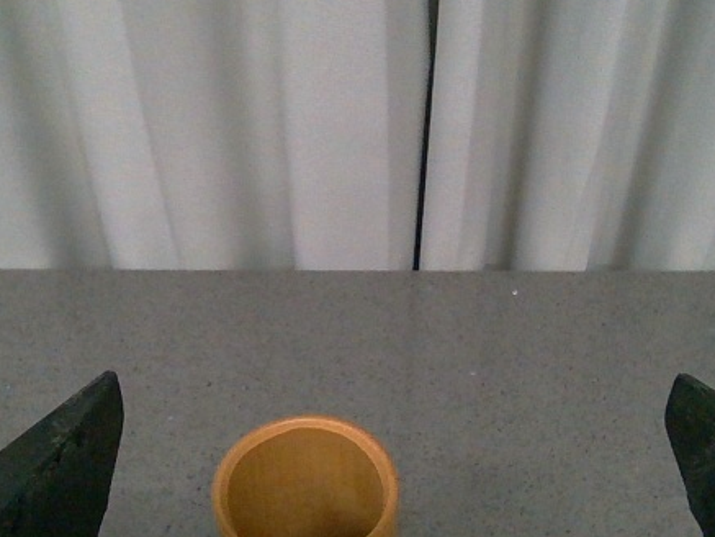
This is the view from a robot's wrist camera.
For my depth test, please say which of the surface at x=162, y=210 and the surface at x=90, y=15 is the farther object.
the surface at x=162, y=210
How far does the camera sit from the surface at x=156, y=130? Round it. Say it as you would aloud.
fifty-nine centimetres
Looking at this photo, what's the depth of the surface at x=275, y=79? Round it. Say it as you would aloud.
fifty-nine centimetres
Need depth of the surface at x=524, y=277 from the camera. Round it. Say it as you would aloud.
sixty-seven centimetres
